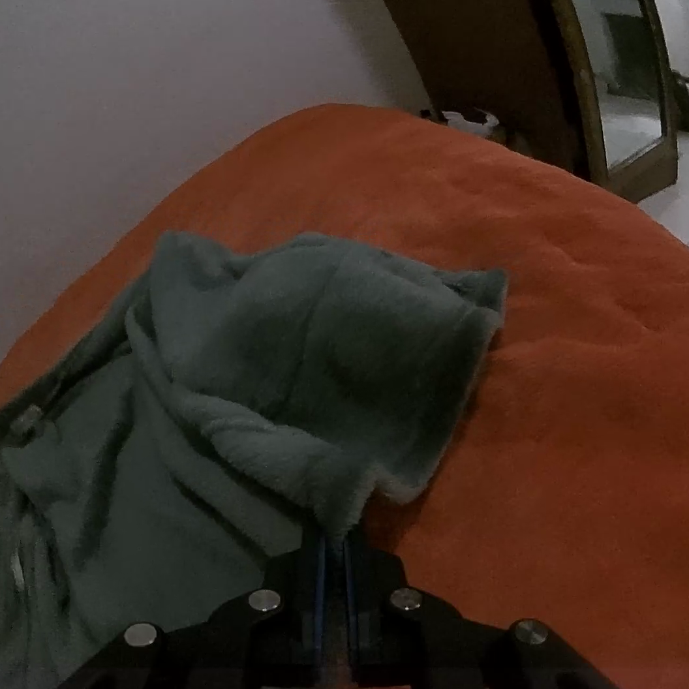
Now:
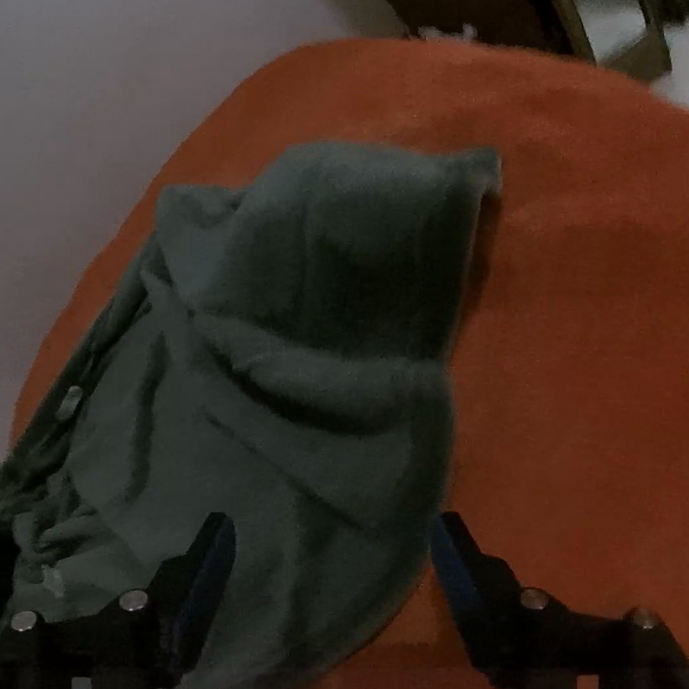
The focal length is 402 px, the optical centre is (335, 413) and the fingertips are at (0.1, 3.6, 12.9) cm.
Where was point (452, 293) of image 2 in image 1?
[444, 423]
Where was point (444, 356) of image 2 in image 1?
[424, 480]
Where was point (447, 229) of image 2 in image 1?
[451, 364]
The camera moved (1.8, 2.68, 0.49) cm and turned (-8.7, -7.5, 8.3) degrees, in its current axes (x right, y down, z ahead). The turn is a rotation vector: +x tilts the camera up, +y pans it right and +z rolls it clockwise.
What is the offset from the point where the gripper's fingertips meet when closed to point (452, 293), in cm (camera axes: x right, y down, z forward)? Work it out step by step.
Same point in image 1: (444, 423)
Lens distortion: too large to triangulate
Depth by eye ≈ 16.7 cm
Right of the camera ≈ 5.2 cm
Down from the camera ≈ -5.3 cm
Offset = (right, down, depth) - fingertips = (5.2, -5.3, 16.7) - (0.1, 3.6, 12.9) = (5.1, -8.9, 3.8) cm
Between the fingers? no
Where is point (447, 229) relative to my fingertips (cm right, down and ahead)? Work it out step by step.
Same point in image 1: (451, 364)
Lens distortion: too large to triangulate
Depth by eye ≈ 15.7 cm
Right of the camera ≈ 4.9 cm
Down from the camera ≈ -8.0 cm
Offset = (right, down, depth) - fingertips = (4.9, -8.0, 15.7) - (0.1, 3.6, 12.9) = (4.8, -11.6, 2.8) cm
Between the fingers? no
